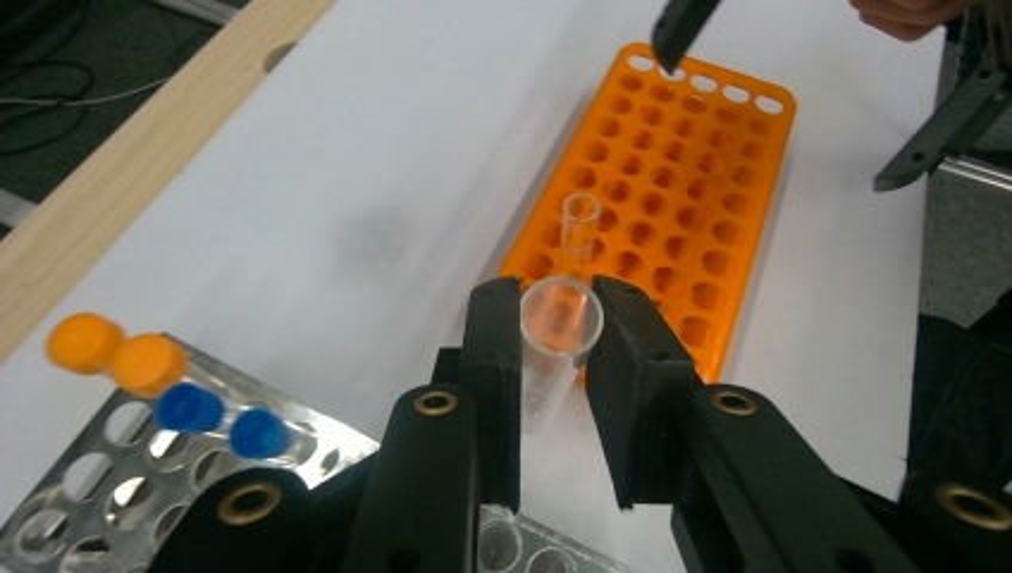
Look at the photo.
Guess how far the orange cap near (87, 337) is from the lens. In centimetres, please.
18.1 cm
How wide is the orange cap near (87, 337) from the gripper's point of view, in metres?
0.021 m
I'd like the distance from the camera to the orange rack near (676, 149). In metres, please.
0.328 m
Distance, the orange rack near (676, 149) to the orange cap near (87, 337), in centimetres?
31.3 cm
